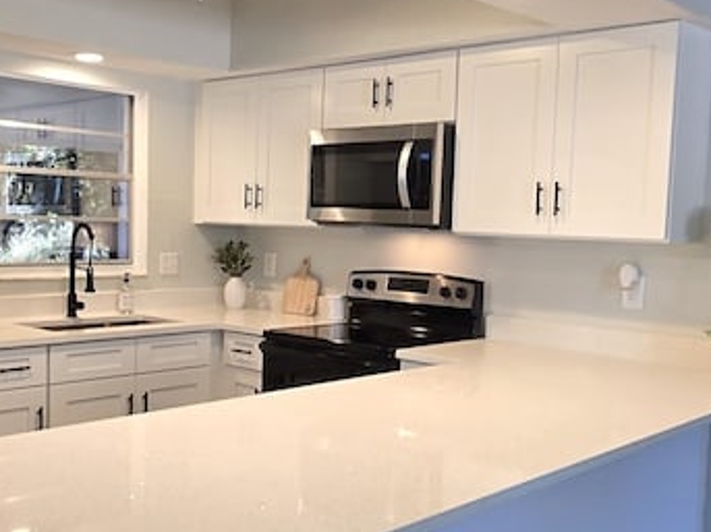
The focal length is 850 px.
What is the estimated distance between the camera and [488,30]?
3.17 m

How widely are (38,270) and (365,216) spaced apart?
159cm

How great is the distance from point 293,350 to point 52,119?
168 centimetres

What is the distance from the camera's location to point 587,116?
2.99 m

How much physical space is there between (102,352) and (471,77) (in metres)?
1.89

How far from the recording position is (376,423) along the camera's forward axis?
2003 mm

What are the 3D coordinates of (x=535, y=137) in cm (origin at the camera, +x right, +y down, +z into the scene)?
(66, -47, 313)

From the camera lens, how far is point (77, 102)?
417 centimetres

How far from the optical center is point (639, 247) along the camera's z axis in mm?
3203

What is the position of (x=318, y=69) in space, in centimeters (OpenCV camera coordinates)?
(-17, -90, 390)

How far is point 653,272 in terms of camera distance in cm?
316

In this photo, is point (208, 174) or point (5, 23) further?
point (208, 174)

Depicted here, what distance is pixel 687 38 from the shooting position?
281 centimetres

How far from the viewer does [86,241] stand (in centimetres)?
417

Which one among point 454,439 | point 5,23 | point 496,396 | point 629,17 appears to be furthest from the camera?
point 5,23

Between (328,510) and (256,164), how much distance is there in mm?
2968

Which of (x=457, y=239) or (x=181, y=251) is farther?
(x=181, y=251)

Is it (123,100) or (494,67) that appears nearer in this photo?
(494,67)

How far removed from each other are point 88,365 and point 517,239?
1.87 meters

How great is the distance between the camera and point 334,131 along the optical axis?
3725mm

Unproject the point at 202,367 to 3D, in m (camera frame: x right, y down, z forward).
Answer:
(-0.72, 0.48, 3.99)

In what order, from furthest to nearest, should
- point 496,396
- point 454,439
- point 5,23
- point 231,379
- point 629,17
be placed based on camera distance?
point 231,379 → point 5,23 → point 629,17 → point 496,396 → point 454,439

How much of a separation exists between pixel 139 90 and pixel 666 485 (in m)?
3.03
